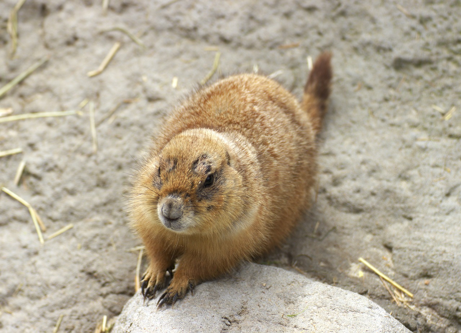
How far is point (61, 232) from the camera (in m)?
5.004
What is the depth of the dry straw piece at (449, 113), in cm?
550.0
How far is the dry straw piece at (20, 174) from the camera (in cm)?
537.5
